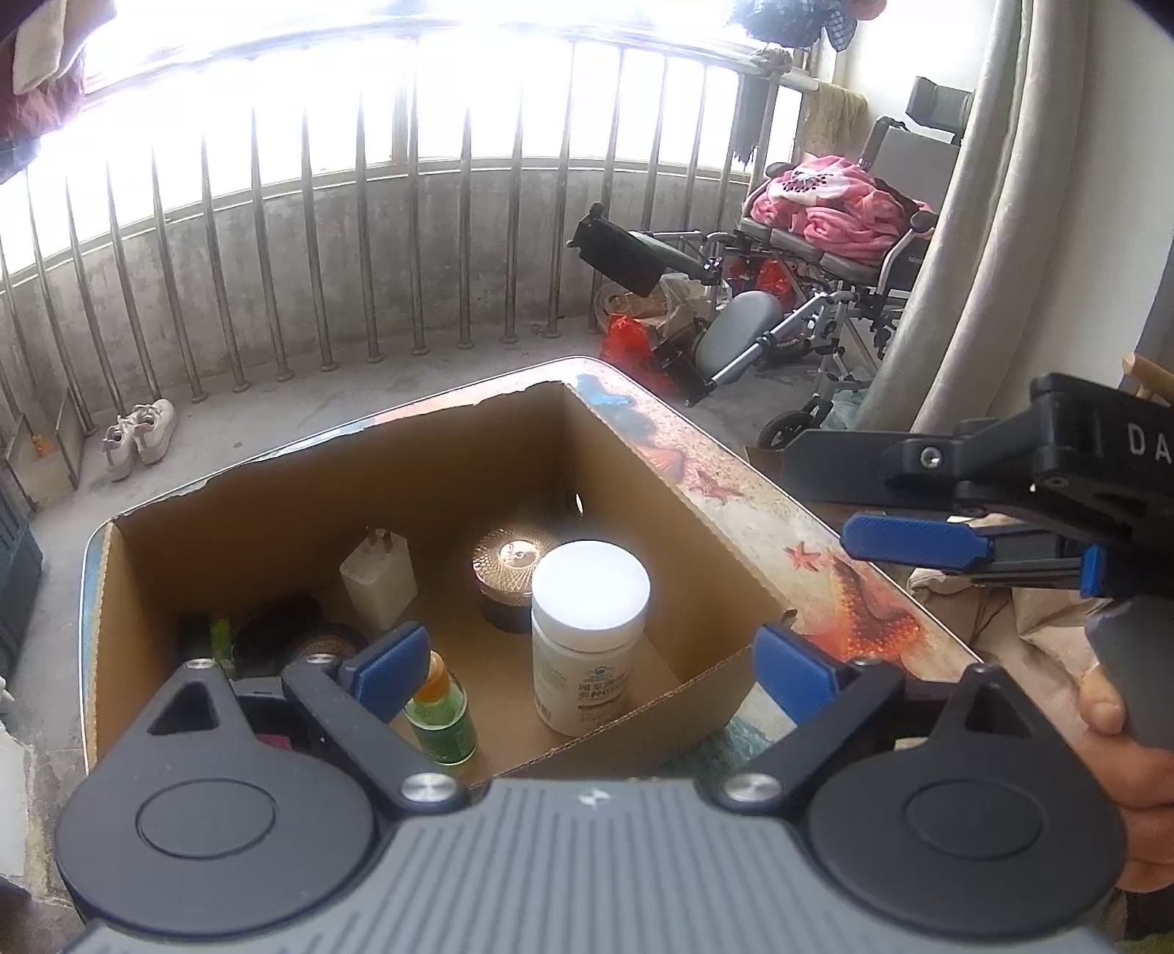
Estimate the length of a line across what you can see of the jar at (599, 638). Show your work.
True size ≈ 4.7 cm
Endpoints: (532, 638), (639, 638)
Size in the image = 639 - 532 = 107 px
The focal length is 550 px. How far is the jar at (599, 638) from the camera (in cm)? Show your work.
Distance from the camera = focal length * true size / size in the image = 550 * 4.7 / 107 = 24.2 cm
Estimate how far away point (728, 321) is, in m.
1.067
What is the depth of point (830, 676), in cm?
10.0
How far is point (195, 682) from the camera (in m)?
0.075
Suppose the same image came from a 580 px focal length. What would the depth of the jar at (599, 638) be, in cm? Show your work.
Distance from the camera = focal length * true size / size in the image = 580 * 4.7 / 107 = 25.5 cm
